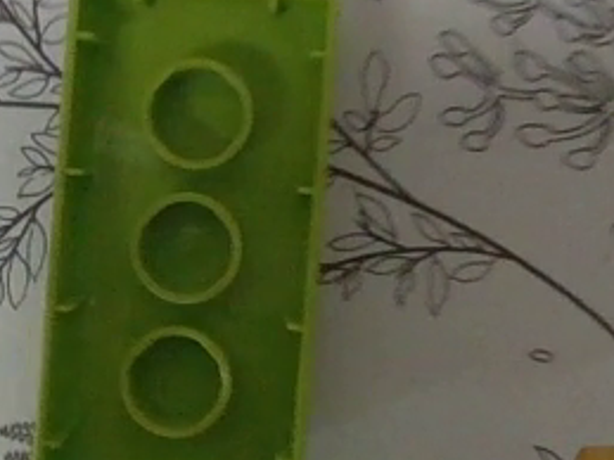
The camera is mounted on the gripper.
what is distance of the lime green lego at x=186, y=245 to the camera 4.4 in
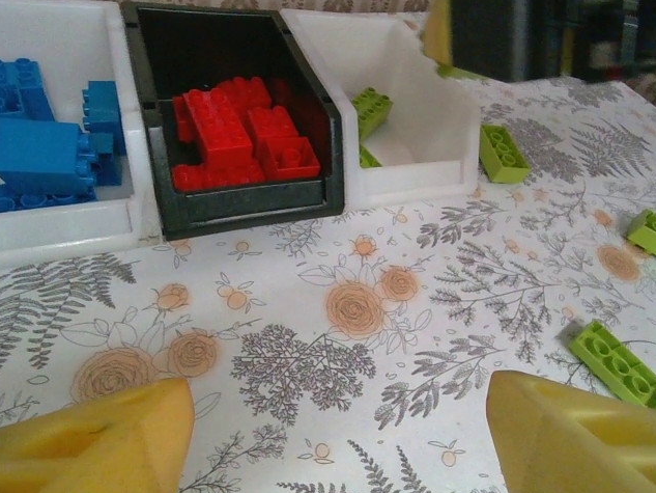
what is distance of point x=56, y=319 to the camera 8.9 in
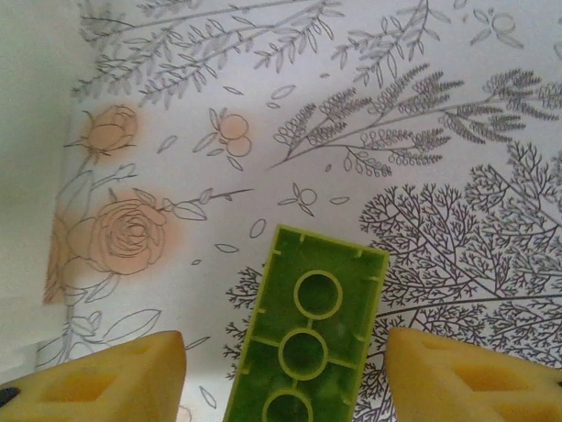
what is distance of point x=477, y=34 to the camera 5.2 in
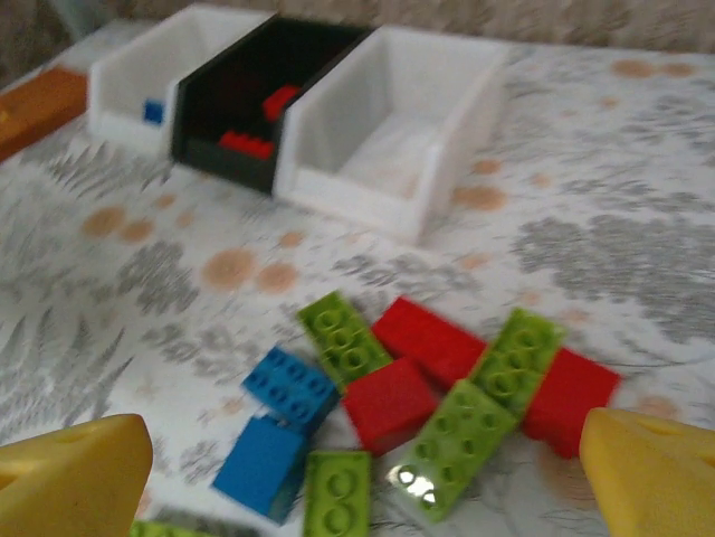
what is distance of the black bin at x=225, y=173 to the camera 14.2 in
